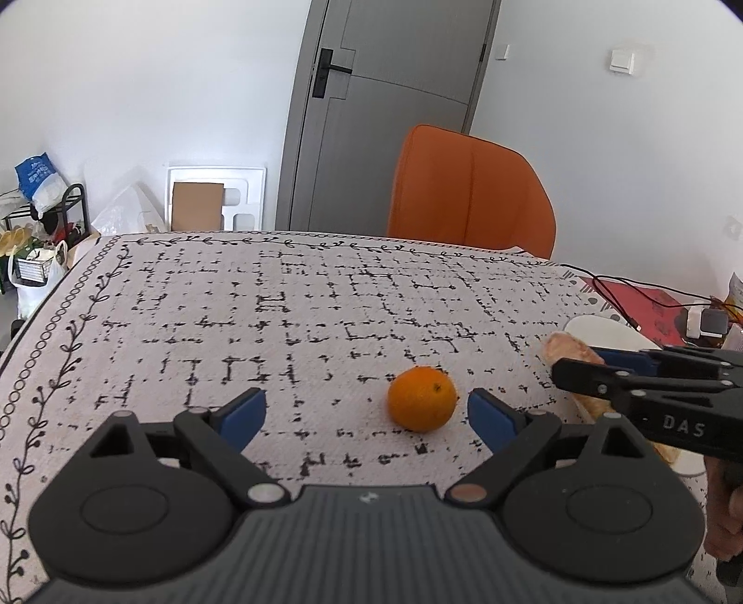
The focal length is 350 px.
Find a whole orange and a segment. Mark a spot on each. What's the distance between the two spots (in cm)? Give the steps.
Whole orange: pixel (421, 398), depth ≈ 19.1 cm
Segment: pixel (569, 351), depth ≈ 18.2 cm
Gap in the image plane ≈ 9.4 cm
Depth gap = 19.1 − 18.2 = 0.9 cm
Distance = √(gap in the image plane² + depth gap²) = √(9.4² + 0.9²) = 9.4 cm
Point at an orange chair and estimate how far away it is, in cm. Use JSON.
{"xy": [469, 188], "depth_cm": 74.5}
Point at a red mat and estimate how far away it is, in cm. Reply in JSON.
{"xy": [646, 302], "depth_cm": 53.4}
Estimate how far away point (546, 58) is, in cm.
97.7
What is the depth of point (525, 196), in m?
0.771
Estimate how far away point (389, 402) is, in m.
0.202
